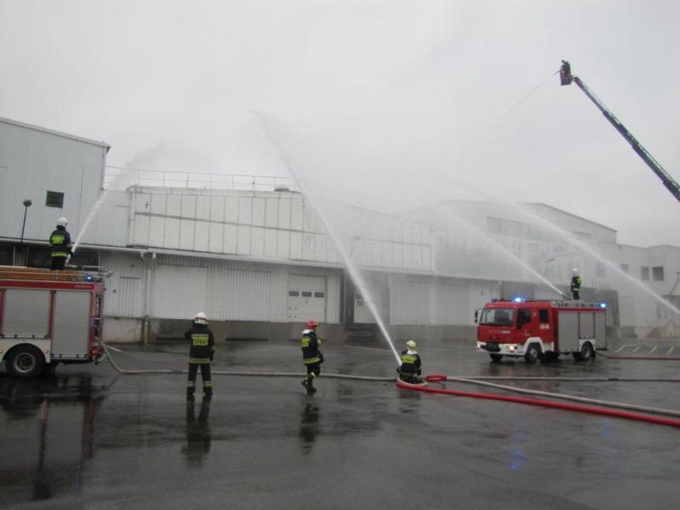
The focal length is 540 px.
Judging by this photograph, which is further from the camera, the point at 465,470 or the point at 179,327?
the point at 179,327

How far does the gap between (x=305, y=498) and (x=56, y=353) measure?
10.3m

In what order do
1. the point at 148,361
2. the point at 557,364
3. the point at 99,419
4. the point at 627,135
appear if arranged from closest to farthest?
the point at 99,419, the point at 148,361, the point at 557,364, the point at 627,135

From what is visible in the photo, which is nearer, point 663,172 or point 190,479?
point 190,479

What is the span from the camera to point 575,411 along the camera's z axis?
10438 mm

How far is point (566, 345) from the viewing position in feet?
73.3

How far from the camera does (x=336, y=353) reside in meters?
24.1

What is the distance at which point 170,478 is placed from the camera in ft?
18.7

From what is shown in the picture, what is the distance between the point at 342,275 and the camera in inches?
1292

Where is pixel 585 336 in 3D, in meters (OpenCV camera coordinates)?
(10.50, 3.47, 23.23)

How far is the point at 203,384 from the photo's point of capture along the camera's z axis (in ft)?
35.5

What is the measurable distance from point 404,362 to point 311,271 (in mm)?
18895

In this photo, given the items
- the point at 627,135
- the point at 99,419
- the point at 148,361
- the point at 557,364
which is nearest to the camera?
the point at 99,419

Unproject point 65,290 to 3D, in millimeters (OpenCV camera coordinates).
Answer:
(-6816, 875, 13508)

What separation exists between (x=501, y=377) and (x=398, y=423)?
708 centimetres

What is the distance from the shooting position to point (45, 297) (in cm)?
1332

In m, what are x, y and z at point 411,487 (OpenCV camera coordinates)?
(0.74, 2.42, 5.64)

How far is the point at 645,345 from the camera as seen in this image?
35094 mm

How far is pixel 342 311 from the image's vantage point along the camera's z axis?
32594 mm

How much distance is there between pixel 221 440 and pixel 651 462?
5.58m

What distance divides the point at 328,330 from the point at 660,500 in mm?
26284

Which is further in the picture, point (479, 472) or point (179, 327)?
point (179, 327)

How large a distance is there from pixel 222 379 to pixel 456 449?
8150 mm
